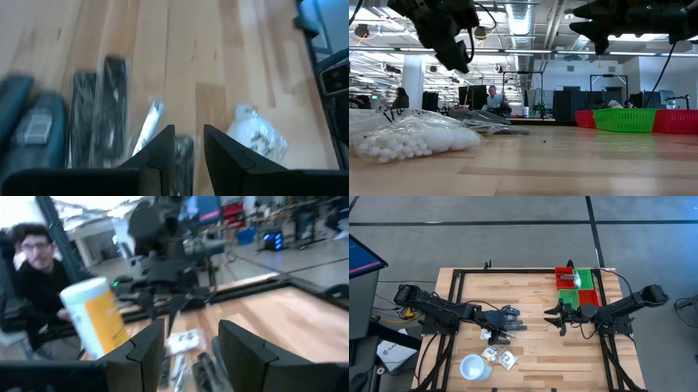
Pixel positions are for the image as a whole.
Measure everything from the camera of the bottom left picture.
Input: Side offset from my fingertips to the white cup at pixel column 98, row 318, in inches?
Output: 7.3 to the left
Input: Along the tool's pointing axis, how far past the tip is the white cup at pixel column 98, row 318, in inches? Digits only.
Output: 10.3
